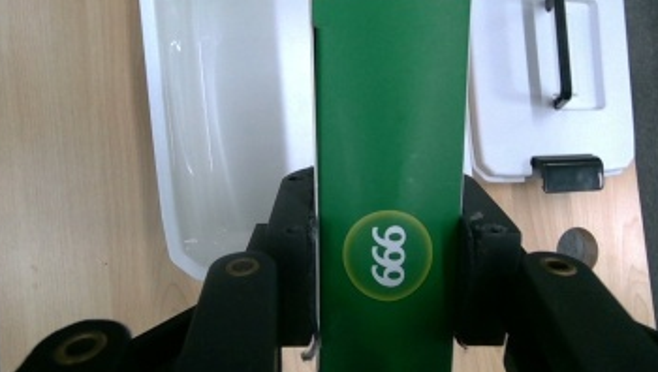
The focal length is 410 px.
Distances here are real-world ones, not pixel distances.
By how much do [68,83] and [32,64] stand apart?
0.029 metres

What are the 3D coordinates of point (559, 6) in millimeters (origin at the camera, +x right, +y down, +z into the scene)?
(202, -158, 348)

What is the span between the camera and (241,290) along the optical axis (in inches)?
2.61

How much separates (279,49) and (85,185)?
192 mm

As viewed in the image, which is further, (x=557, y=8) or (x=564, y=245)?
(x=564, y=245)

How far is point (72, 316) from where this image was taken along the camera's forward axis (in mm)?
322

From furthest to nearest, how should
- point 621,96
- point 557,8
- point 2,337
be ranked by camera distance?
point 621,96 > point 557,8 > point 2,337

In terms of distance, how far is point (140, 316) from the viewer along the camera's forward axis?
33.1 cm

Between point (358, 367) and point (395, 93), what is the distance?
0.187ft

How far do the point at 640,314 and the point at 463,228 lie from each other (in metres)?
0.466

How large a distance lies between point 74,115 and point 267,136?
0.499 feet

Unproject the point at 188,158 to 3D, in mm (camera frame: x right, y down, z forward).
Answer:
(-115, -23, 340)

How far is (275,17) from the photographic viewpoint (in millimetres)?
356

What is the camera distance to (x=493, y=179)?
37.0cm

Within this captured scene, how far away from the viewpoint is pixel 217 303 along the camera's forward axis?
6.3cm

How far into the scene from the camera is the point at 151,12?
0.219 m

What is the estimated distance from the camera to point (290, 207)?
8.7 cm

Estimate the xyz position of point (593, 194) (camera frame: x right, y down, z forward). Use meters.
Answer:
(0.272, 0.009, 0.410)

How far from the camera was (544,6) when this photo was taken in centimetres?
37.5

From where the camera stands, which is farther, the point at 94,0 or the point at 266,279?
the point at 94,0

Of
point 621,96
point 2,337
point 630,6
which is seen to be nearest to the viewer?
point 2,337

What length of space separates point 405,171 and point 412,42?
0.079 ft

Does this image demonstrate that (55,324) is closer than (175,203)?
No
